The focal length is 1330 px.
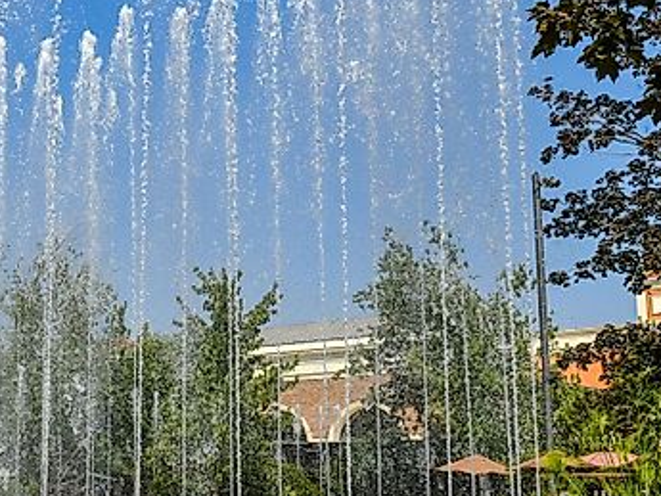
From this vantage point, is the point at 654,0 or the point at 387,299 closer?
the point at 654,0

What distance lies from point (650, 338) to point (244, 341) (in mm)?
17600

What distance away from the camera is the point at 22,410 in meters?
39.2

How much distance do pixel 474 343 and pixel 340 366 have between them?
14717 mm

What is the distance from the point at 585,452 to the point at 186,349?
2197cm

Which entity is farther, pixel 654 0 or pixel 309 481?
pixel 309 481

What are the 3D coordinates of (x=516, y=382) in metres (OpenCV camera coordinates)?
(5.35, 3.89, 39.95)

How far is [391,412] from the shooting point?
42364 mm

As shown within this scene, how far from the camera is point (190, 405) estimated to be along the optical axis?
38391 mm

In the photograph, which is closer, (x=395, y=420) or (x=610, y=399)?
(x=610, y=399)

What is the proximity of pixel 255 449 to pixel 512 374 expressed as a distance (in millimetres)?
7553

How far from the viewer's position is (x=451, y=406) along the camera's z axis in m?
40.4

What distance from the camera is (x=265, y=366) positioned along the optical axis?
41626 millimetres

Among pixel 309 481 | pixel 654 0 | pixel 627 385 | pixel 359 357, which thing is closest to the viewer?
pixel 654 0

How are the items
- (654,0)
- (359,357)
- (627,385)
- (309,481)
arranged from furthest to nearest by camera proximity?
(359,357)
(309,481)
(627,385)
(654,0)

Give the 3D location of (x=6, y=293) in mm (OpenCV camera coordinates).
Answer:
(-9315, 1345, 37722)

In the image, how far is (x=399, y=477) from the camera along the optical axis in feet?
140

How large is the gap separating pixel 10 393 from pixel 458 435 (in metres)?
13.4

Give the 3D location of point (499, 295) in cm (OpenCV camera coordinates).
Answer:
(520, 147, 4255)

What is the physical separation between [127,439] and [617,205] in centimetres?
1937

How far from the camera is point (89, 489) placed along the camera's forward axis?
1462 inches

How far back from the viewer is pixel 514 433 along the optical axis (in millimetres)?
37998

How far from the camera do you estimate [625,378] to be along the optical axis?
2354cm
